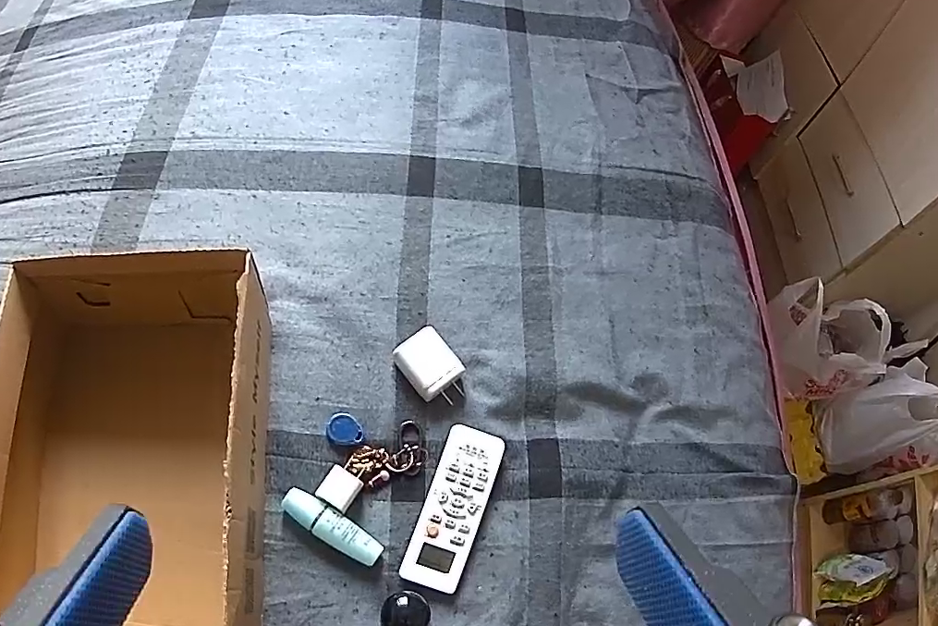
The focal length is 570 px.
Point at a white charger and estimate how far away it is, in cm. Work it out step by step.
Position in the image: (421, 356)
Edges: (408, 338), (448, 389)
Size in the image = √((448 - 408)² + (389 - 338)²) = 65 px
Actual size ≈ 5.5 cm
Depth = focal length × actual size / size in the image = 570 × 5.5 / 65 = 48.2 cm
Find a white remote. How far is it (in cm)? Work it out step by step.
Position in the image: (468, 469)
Edges: (426, 499), (481, 519)
Size in the image = √((481 - 426)² + (519 - 499)²) = 59 px
Actual size ≈ 4.7 cm
Depth = focal length × actual size / size in the image = 570 × 4.7 / 59 = 45.4 cm
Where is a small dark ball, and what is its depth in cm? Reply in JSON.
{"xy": [406, 610], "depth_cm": 38.5}
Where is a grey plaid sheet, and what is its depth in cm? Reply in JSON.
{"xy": [442, 122], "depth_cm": 60.0}
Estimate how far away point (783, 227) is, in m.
1.109
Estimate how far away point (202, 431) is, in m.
0.464
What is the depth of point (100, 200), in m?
0.552
